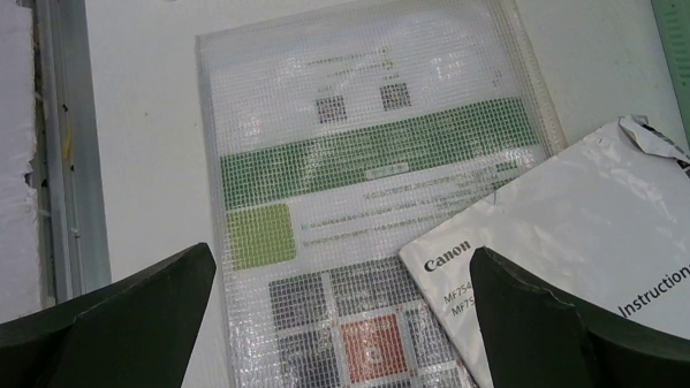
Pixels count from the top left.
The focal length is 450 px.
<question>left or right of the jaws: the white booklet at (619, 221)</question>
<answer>right</answer>
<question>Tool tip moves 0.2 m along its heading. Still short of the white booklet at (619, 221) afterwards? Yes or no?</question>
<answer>no</answer>
